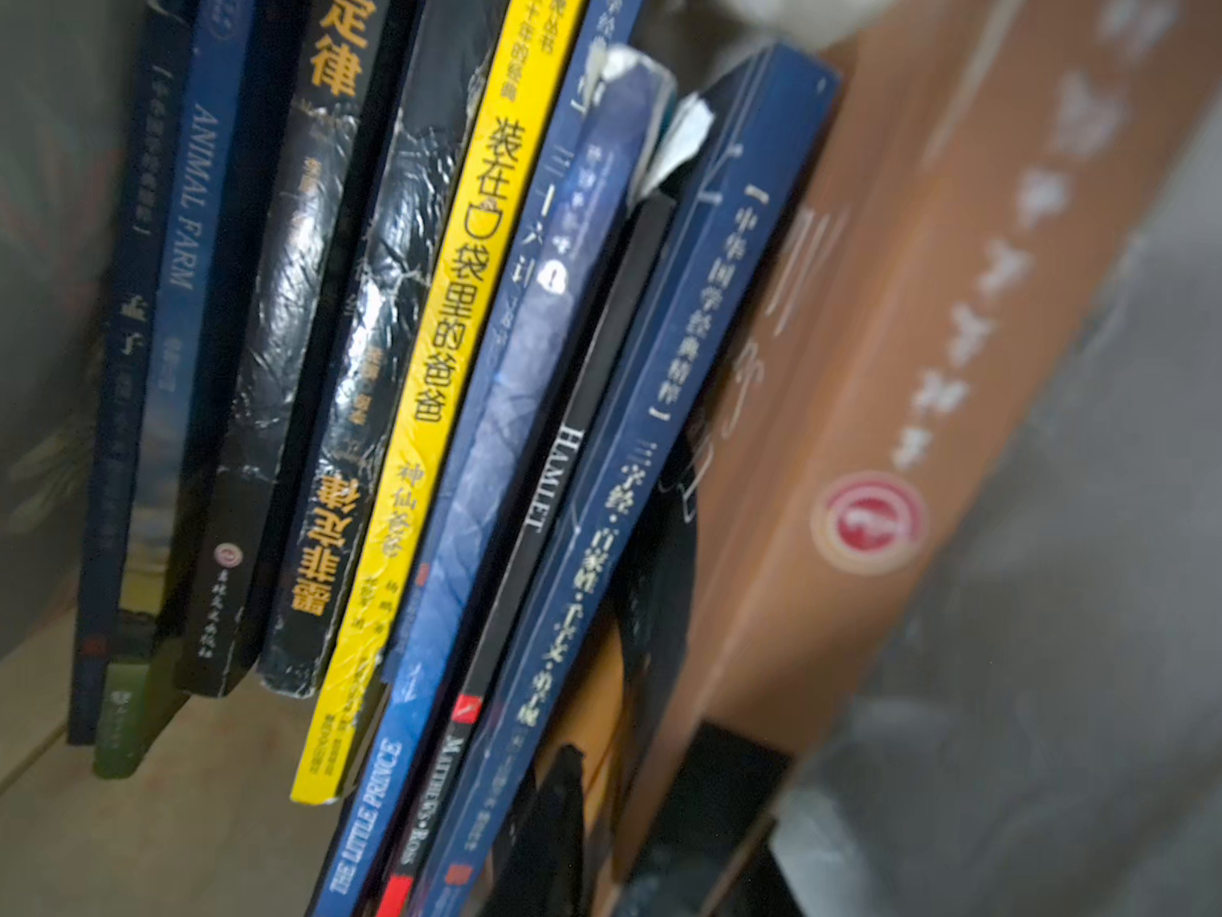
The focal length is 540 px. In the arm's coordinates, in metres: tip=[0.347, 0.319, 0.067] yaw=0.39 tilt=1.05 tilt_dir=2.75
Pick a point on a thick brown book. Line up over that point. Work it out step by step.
Thick brown book: at (872, 397)
Spot straight below the gripper: (629, 773)
Gap right in the image ~ 0.057 m
Gap up in the image ~ 0.047 m
Image right, in the arm's axes = (cos(yaw), sin(yaw)) = (cos(0.39), sin(0.39)) = (0.925, 0.380)
Image up, in the arm's axes = (-sin(yaw), cos(yaw)) = (-0.380, 0.925)
Move = gap right * image right + gap up * image up = 0.057 * (0.925, 0.380) + 0.047 * (-0.380, 0.925) = (0.035, 0.065) m
Target = tip + move = (0.347, 0.319) + (0.035, 0.065) = (0.382, 0.384) m
Length of the move = sqrt(0.035**2 + 0.065**2) = 0.074 m
Lined up already (within 0.02 m)? 0.074 >= 0.02, so no
